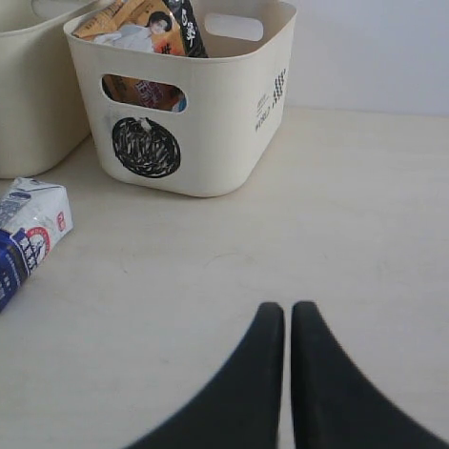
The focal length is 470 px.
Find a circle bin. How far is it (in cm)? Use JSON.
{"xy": [39, 116], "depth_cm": 44.5}
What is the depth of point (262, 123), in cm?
48.9
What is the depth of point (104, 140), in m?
0.442
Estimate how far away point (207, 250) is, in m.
0.403
